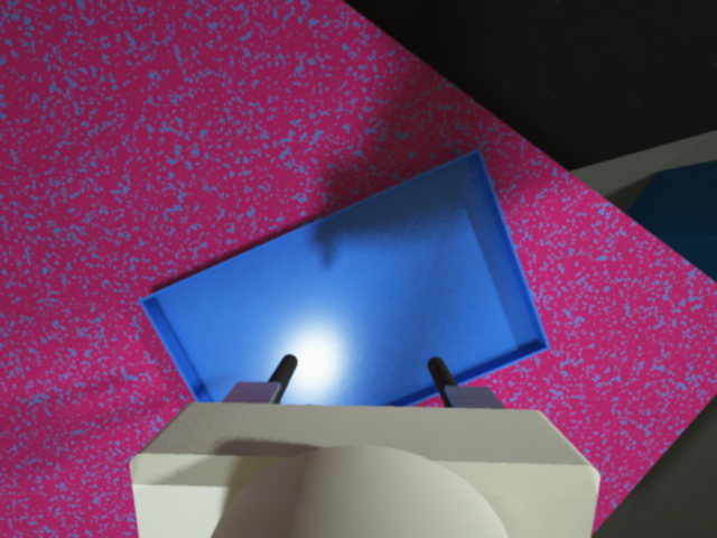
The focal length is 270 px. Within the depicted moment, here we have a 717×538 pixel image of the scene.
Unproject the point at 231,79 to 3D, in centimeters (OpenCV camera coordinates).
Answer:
(-10.0, -15.0, 21.2)

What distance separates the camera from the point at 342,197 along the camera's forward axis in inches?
8.91

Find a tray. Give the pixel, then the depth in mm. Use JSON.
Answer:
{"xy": [362, 299], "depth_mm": 236}

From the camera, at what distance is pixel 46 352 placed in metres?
0.24

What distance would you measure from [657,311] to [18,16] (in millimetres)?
578

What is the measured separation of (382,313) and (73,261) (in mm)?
268

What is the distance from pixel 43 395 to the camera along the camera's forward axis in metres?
0.24

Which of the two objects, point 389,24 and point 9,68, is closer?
point 9,68

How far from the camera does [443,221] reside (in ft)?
0.75

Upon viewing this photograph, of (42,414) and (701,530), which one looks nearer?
(42,414)

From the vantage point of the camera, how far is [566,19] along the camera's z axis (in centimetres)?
40.7

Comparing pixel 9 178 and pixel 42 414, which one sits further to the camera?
pixel 42 414

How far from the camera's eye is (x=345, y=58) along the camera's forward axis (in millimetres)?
212

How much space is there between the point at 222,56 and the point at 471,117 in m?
0.20

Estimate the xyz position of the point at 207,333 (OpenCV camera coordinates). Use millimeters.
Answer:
(-133, 57, 237)

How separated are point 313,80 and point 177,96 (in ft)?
0.35

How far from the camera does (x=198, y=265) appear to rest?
0.23 m

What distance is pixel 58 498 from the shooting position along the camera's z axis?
0.851 ft
